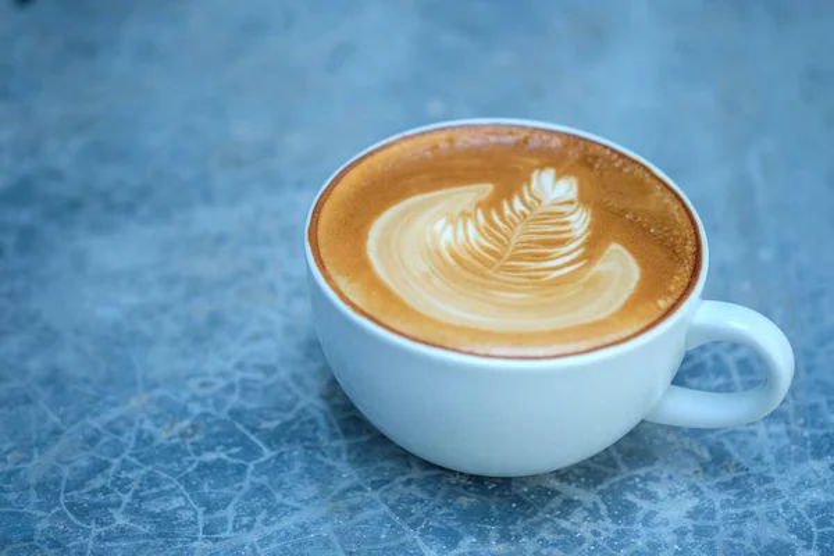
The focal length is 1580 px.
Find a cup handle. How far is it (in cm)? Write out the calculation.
Position in the image: (734, 402)
Edges: (687, 426), (769, 320)
Size in the image = √((769 - 687)² + (426 - 320)²) = 134 px
Real size ≈ 3.3 cm
Distance = focal length · real size / size in the image = 1580 · 3.3 / 134 = 38.9 cm
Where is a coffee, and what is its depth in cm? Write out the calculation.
Position in the image: (505, 241)
Edges: (310, 227), (697, 255)
Size in the image = √((697 - 310)² + (255 - 227)²) = 388 px
Real size ≈ 10.2 cm
Distance = focal length · real size / size in the image = 1580 · 10.2 / 388 = 41.5 cm
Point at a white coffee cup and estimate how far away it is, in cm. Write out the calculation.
Position in the image: (540, 389)
Edges: (339, 381), (790, 373)
Size in the image = √((790 - 339)² + (381 - 373)²) = 451 px
Real size ≈ 11.0 cm
Distance = focal length · real size / size in the image = 1580 · 11.0 / 451 = 38.5 cm
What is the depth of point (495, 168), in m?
0.445
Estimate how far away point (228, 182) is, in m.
0.538
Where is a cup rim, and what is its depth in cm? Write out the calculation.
Position in the image: (510, 359)
Edges: (305, 250), (705, 275)
Size in the image = √((705 - 305)² + (275 - 250)²) = 401 px
Real size ≈ 9.5 cm
Distance = focal length · real size / size in the image = 1580 · 9.5 / 401 = 37.4 cm
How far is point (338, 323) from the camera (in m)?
0.387
